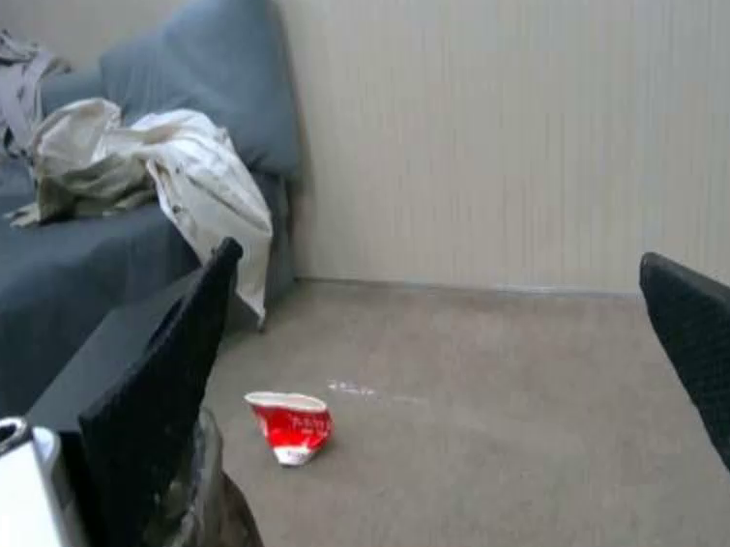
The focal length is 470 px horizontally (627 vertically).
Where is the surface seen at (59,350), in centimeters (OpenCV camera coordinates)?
(-53.8, 10.3, 88.4)

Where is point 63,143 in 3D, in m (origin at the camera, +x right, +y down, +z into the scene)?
(-0.814, -0.265, 1.356)

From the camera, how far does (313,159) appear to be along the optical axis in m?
1.383

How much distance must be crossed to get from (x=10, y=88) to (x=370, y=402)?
1619 millimetres

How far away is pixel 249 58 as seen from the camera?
4.170ft

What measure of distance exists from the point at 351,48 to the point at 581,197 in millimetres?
646

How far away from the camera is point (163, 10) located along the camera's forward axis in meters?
1.544

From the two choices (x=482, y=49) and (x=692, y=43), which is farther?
(x=482, y=49)

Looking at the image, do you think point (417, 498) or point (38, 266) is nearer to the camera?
point (417, 498)

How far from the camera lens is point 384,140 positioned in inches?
49.95

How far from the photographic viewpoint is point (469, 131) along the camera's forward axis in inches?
45.64

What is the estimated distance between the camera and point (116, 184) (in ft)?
3.751

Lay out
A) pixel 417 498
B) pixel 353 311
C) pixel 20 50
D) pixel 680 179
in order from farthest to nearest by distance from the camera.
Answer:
pixel 20 50 → pixel 353 311 → pixel 680 179 → pixel 417 498

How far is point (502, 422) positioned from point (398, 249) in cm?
60.0

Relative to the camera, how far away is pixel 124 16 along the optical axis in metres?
1.632

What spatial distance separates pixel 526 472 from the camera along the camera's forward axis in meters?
0.695

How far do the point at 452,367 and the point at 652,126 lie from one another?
0.586 meters

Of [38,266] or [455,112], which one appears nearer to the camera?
[38,266]

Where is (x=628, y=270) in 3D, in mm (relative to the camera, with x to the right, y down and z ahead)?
(623, -6, 1067)

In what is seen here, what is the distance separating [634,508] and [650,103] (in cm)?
67.7

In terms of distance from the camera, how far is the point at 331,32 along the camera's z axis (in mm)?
1262

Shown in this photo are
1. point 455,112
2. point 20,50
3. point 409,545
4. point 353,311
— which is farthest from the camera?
point 20,50

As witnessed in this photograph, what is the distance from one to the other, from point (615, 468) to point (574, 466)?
0.057 metres
